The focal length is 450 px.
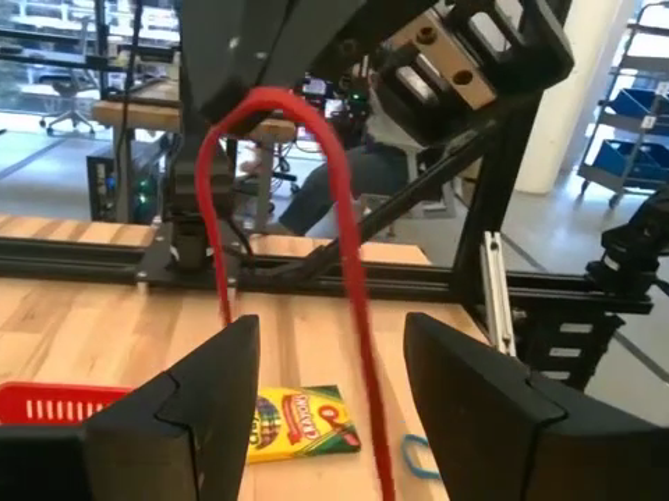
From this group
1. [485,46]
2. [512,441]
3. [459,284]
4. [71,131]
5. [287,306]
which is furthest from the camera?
[71,131]

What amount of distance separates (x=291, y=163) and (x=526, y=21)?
3.409 meters

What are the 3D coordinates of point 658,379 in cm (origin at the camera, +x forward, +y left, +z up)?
(203.0, -138.1, -55.3)

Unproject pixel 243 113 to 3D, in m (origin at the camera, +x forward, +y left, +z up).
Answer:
(0.072, 0.015, 0.022)

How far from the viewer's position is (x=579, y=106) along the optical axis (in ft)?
11.834

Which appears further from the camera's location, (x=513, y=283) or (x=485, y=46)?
(x=513, y=283)

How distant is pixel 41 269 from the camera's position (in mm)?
523

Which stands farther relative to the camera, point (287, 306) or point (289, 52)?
point (287, 306)

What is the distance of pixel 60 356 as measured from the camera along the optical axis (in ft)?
1.348

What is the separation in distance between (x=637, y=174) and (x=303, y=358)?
4.301 meters

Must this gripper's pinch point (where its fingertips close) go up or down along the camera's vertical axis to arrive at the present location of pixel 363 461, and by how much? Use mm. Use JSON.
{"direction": "down", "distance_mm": 148}

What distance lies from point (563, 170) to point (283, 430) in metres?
4.361

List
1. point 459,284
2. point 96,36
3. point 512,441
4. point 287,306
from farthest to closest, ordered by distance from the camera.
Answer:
point 96,36
point 459,284
point 287,306
point 512,441

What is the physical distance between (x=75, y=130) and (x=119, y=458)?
4.641m

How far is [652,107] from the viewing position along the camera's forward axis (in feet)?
12.307

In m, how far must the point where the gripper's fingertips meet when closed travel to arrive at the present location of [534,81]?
0.108

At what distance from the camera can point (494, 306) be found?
1.807ft

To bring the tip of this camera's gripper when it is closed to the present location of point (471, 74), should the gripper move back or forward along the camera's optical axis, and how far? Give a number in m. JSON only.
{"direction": "forward", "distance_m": 0.045}

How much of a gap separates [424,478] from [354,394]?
99mm

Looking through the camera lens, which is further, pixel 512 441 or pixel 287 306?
pixel 287 306

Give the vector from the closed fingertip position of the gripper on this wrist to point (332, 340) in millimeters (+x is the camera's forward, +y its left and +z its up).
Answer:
(395, 4, -80)

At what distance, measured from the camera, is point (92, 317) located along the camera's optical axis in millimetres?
472

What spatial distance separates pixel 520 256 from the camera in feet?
9.220

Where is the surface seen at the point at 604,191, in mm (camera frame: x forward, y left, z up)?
(4389, -2491, 548)

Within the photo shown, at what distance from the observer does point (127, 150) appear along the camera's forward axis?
1763 millimetres

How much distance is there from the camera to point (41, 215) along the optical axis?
8.215ft

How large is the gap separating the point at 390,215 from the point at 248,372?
1.572 feet
